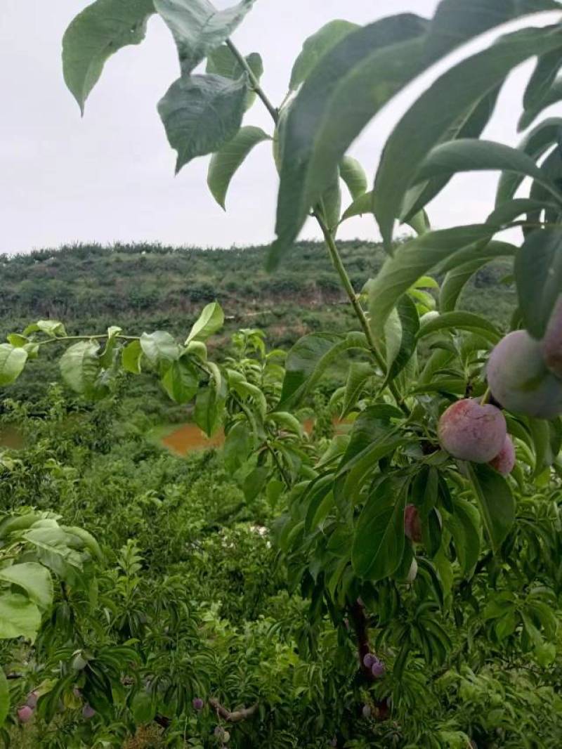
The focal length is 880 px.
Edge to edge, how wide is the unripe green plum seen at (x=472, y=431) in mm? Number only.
40

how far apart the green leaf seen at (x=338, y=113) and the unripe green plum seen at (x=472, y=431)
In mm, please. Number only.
257

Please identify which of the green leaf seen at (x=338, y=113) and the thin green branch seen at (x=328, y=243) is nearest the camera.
green leaf

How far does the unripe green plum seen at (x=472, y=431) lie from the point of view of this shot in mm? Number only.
525

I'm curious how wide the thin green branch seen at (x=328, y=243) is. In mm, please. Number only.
6

